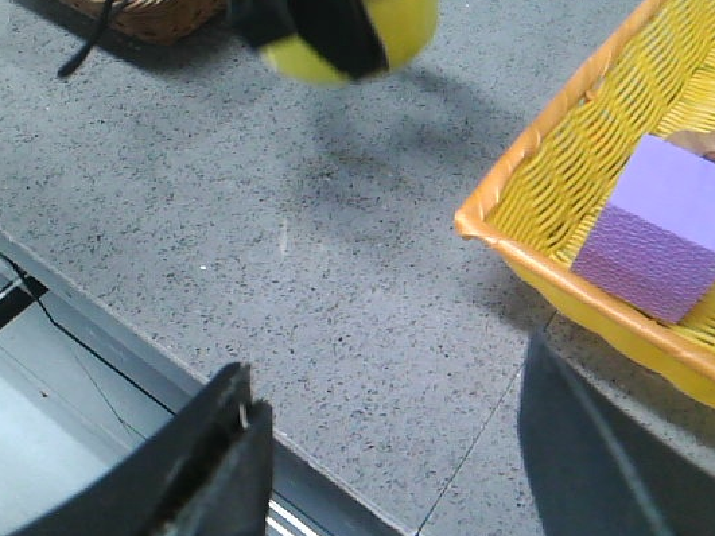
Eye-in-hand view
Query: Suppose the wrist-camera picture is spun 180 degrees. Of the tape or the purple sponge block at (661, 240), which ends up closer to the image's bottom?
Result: the tape
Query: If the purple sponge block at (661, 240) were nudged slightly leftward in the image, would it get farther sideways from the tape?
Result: no
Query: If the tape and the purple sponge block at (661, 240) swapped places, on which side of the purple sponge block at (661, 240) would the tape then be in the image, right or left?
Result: right
